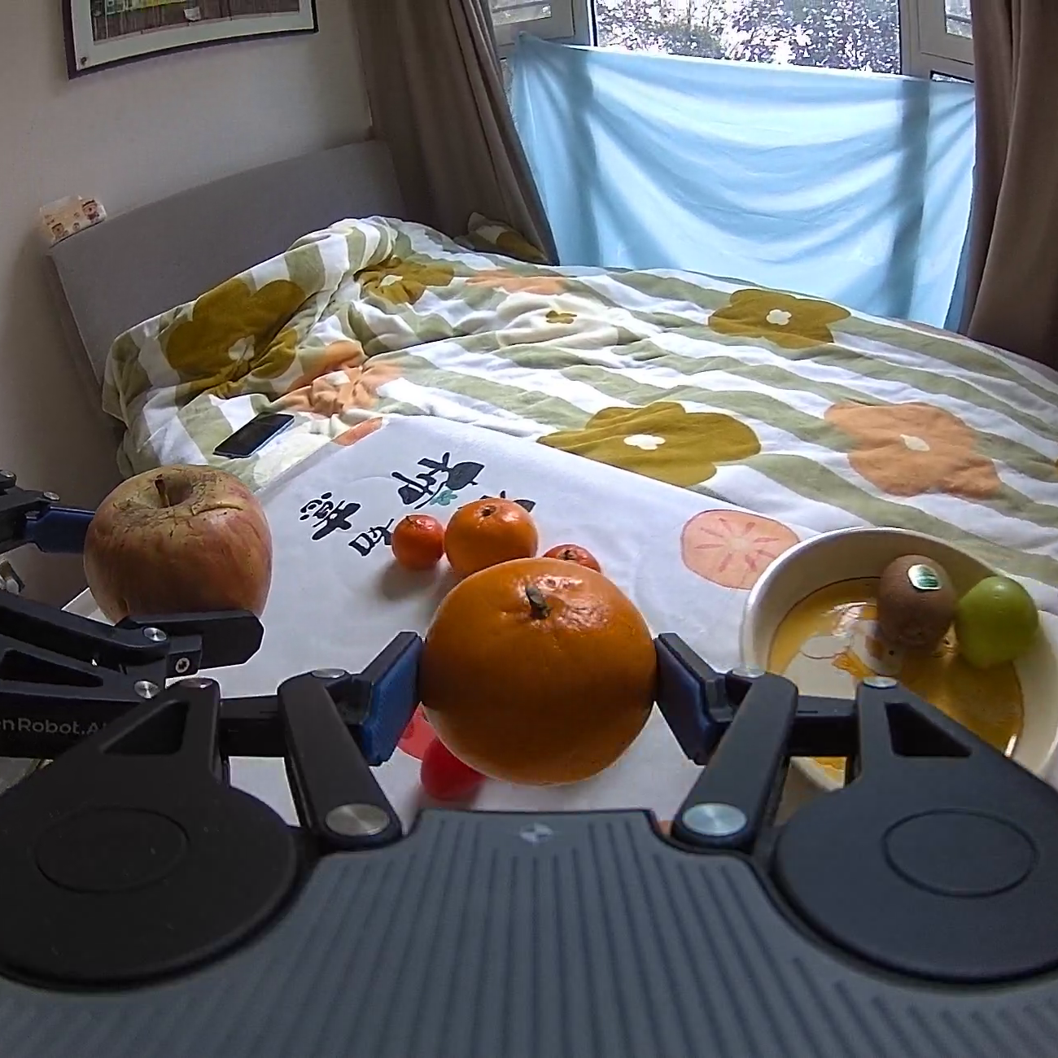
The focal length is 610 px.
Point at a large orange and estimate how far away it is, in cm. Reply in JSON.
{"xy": [540, 659], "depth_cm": 11.7}
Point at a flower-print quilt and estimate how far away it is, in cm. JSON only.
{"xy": [798, 409], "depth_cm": 86.3}
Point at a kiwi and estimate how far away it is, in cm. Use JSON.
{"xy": [915, 592], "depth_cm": 28.3}
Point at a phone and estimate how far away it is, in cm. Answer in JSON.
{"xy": [264, 427], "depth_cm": 97.5}
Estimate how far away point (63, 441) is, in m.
1.056
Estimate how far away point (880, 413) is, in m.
0.838
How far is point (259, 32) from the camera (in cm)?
114.9
